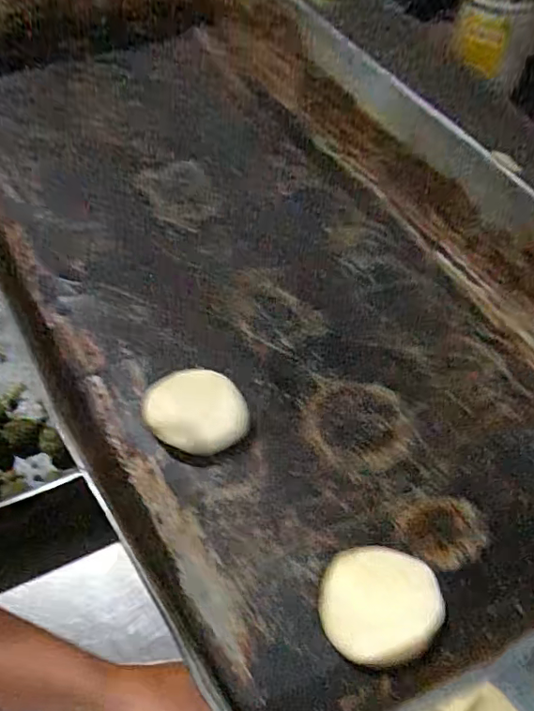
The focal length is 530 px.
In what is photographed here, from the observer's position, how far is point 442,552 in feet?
1.033

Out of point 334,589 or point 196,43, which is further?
point 196,43

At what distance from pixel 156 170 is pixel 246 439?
1.092 feet

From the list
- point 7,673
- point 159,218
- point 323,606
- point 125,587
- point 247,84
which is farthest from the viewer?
point 247,84

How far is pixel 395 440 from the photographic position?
1.252 feet

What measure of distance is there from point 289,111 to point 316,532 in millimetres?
457

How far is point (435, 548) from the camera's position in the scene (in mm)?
317

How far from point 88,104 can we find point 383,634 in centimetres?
63.2

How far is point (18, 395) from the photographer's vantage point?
640 millimetres

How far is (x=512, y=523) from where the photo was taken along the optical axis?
32.8 cm

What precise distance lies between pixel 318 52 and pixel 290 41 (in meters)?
0.030

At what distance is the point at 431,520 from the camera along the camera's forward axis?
0.332 metres

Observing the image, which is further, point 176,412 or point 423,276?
point 423,276

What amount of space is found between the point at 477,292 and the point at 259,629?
1.101ft

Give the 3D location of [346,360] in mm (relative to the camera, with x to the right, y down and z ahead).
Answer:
(64, 14, 439)

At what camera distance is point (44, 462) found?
0.581m

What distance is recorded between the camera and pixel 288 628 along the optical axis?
280mm

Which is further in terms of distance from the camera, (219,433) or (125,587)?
(125,587)

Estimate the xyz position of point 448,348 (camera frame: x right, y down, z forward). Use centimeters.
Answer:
(14.3, 0.5, 43.9)

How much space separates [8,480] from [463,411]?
1.519 feet

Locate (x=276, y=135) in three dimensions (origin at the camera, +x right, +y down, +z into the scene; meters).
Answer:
(0.011, -0.204, 0.666)

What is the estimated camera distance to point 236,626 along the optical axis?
0.281 m

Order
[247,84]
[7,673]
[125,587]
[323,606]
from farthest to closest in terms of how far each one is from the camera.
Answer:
[247,84], [125,587], [7,673], [323,606]
